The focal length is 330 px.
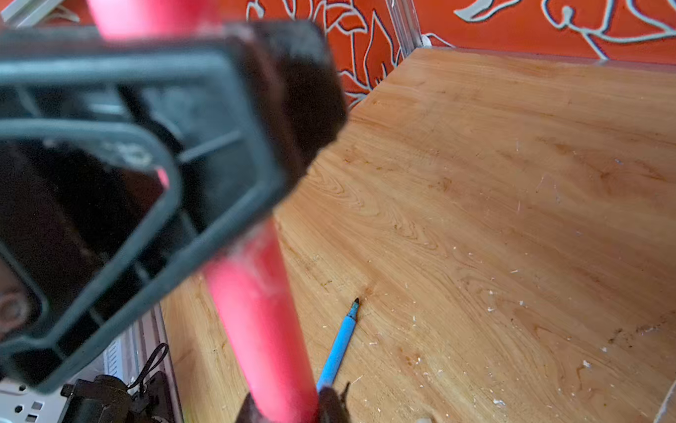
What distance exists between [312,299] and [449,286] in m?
0.17

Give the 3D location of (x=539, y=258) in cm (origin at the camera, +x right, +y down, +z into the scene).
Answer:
(20.2, 4.5, 37.7)

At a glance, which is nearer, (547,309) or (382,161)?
(547,309)

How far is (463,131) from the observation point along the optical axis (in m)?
0.53

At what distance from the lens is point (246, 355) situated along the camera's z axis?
0.07m

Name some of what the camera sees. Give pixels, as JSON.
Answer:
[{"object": "upright red-pink pen", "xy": [258, 329]}]

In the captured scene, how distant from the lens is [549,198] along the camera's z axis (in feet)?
1.35

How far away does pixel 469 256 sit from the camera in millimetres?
408

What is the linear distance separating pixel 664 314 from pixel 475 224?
16.7cm

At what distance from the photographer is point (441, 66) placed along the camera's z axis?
65.8 cm

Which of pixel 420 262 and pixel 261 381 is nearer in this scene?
pixel 261 381

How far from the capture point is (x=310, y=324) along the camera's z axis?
43.5 centimetres

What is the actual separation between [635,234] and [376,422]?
0.30 meters

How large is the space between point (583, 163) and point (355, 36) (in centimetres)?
46.4

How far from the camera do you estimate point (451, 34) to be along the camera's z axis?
0.69m

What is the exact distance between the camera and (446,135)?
544mm

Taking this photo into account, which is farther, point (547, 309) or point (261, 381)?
point (547, 309)

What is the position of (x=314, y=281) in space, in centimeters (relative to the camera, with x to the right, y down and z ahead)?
(-3.7, 9.3, 47.4)
